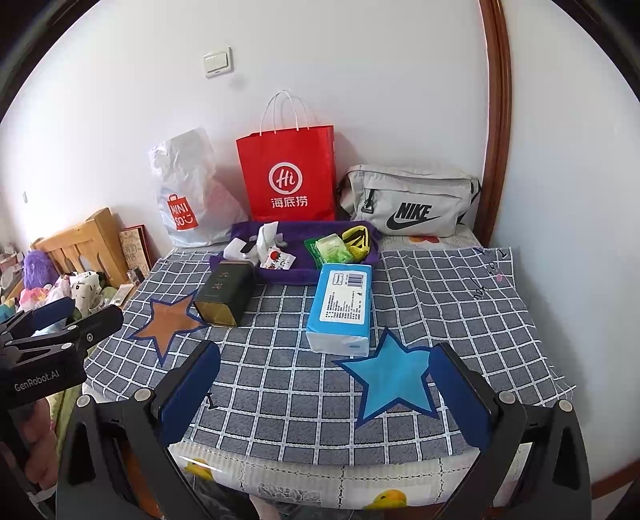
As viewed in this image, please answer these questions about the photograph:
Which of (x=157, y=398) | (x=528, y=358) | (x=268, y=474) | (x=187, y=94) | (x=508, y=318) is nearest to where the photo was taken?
(x=157, y=398)

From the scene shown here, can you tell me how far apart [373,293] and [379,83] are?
0.55m

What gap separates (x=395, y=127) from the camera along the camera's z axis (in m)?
0.58

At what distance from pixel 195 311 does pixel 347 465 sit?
39.3cm

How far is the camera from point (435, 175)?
0.55m

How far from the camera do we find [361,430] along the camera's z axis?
0.861ft

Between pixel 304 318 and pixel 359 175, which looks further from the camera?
pixel 359 175

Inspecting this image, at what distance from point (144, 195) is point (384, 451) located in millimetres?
1037

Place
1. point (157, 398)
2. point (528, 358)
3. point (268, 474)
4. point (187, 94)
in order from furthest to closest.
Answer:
point (187, 94) → point (528, 358) → point (268, 474) → point (157, 398)

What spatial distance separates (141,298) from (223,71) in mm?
652

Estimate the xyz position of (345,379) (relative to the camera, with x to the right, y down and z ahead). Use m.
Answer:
(0.029, 0.151, 0.325)

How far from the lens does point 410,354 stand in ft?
1.12

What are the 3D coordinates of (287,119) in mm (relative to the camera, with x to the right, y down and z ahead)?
(-106, -423, 580)

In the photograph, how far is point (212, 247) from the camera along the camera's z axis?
24.85 inches

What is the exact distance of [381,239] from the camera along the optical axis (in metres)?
0.62

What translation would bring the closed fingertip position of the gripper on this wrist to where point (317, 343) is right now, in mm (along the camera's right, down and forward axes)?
(-13, 67, 221)

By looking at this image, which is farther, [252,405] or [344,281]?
[344,281]

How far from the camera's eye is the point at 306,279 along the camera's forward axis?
47.8cm

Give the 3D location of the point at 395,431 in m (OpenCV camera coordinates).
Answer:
(0.088, 0.202, 0.256)

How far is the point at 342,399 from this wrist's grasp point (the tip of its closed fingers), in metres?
0.22

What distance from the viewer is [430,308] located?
0.41 metres

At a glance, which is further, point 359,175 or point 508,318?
point 359,175

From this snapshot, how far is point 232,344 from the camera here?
384 mm

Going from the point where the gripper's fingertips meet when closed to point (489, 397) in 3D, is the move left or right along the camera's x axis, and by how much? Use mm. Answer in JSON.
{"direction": "right", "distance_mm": 56}

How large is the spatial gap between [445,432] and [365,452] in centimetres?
11.0

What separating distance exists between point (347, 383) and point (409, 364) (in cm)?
9.5

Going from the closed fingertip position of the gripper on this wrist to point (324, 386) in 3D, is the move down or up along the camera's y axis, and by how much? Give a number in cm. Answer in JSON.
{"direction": "down", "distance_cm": 12.4}
